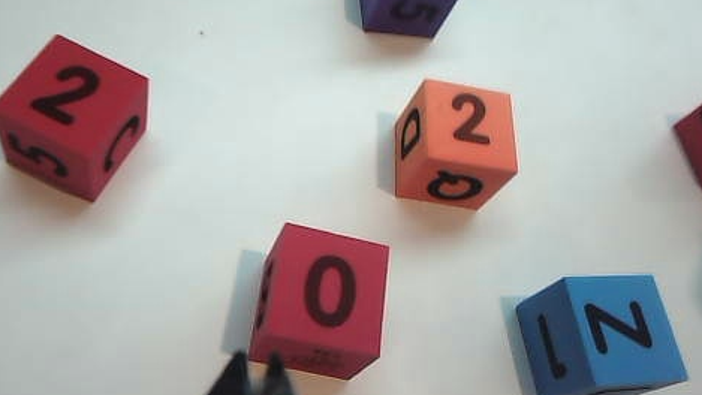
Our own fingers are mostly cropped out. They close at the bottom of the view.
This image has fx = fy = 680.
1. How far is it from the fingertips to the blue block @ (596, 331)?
26.6 cm
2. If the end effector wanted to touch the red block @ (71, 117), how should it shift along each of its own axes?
Left by 10.7 cm, then down by 7.5 cm, then forward by 20.4 cm
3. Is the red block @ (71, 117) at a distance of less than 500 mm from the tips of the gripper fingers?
Yes
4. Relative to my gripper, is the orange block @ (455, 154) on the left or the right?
Right
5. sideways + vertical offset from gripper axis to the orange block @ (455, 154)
Right by 7.6 cm, then down by 11.1 cm
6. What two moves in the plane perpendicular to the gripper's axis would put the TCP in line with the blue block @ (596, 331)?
Right by 13.4 cm, then down by 16.3 cm
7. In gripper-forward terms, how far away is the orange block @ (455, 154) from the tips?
23.0 cm
